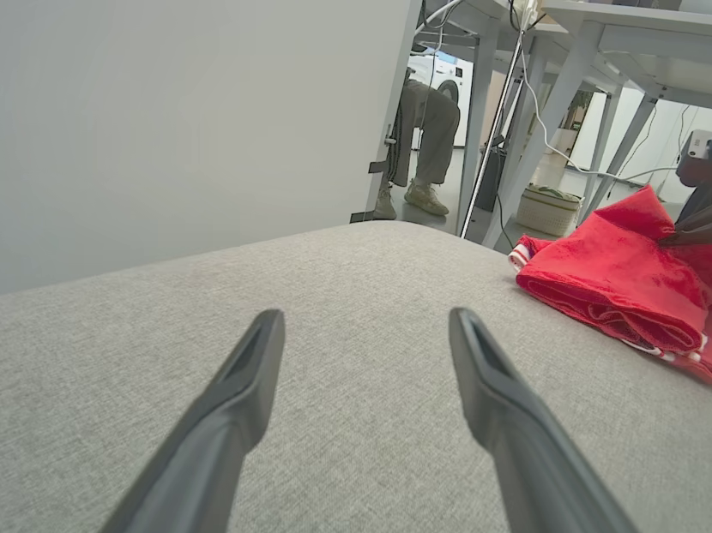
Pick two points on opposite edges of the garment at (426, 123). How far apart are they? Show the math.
True size ≈ 38.2 cm
Opposite edges: (415, 176), (434, 89)
Size in the image = sqrt((434 - 415)^2 + (176 - 89)^2) = 89 px
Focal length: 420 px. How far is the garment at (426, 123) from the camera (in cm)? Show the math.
Depth = focal length * true size / size in the image = 420 * 38.2 / 89 = 180.3 cm
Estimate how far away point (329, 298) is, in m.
0.301
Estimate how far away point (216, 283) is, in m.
0.294
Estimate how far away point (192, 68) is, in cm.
46.1
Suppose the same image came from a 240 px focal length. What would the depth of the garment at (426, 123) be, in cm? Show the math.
Depth = focal length * true size / size in the image = 240 * 38.2 / 89 = 103.0 cm
